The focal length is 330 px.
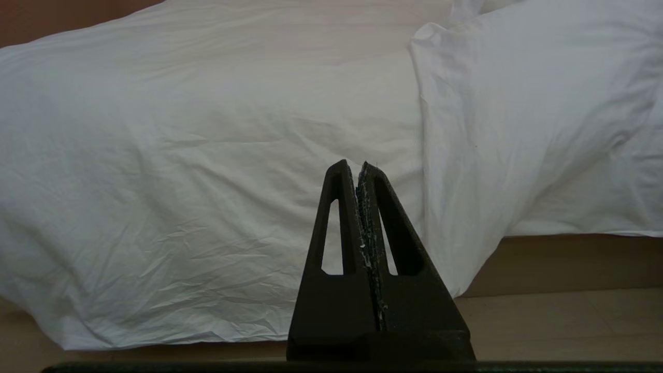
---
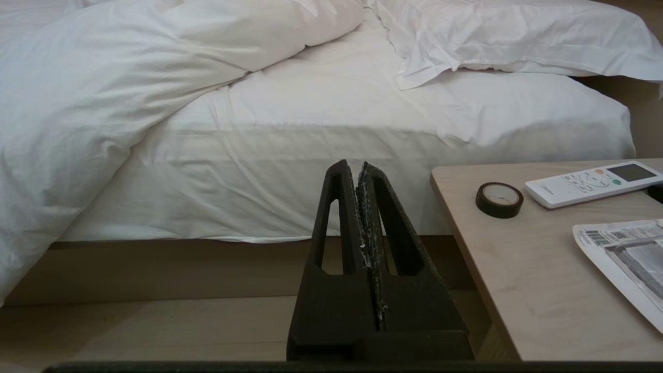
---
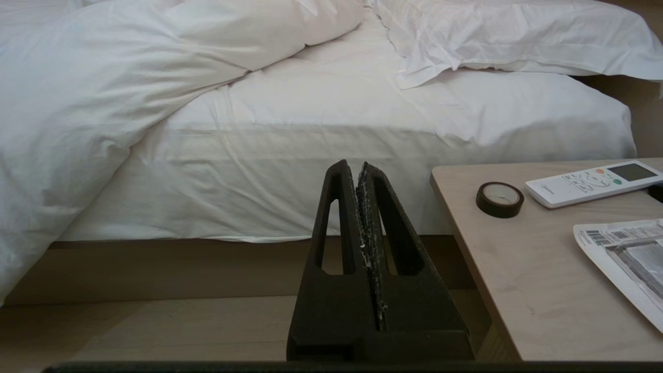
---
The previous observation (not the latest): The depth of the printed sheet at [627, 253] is 14 inches.
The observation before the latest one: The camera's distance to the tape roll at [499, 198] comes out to 17 inches.
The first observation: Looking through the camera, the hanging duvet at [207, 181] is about 20 inches away.
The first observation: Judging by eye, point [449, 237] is 19 inches from the camera.
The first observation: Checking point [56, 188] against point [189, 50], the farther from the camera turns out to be point [189, 50].
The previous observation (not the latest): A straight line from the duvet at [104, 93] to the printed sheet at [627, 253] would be 27 inches long.
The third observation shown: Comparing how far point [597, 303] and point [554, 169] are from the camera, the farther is point [554, 169].
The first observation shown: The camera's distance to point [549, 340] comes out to 32 inches.
